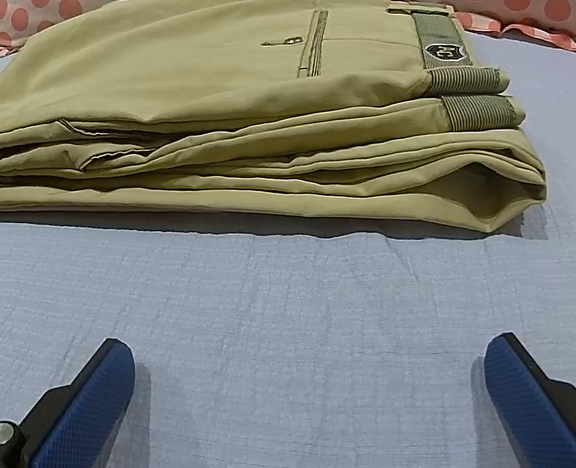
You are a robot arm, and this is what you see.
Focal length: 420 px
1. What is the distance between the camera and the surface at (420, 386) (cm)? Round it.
11cm, roughly.
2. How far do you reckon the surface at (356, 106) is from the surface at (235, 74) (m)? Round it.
Close to 0.08m.
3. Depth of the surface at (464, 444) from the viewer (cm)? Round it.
10cm or so.
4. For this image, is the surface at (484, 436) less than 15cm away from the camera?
Yep
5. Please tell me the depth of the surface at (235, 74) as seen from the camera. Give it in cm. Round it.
Depth: 20cm.
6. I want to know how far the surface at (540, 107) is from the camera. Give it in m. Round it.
0.22m from the camera.
